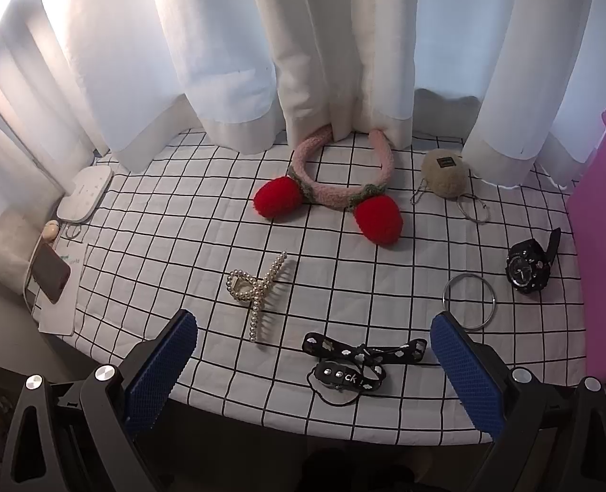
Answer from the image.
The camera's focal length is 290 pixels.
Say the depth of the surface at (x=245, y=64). about 0.330 metres
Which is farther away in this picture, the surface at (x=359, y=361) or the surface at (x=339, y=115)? the surface at (x=339, y=115)
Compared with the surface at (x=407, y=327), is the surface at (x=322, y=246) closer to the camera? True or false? false
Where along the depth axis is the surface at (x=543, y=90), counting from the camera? about 0.208 metres
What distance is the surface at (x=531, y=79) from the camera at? about 0.208 metres
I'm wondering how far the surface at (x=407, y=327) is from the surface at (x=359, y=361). about 0.067 metres
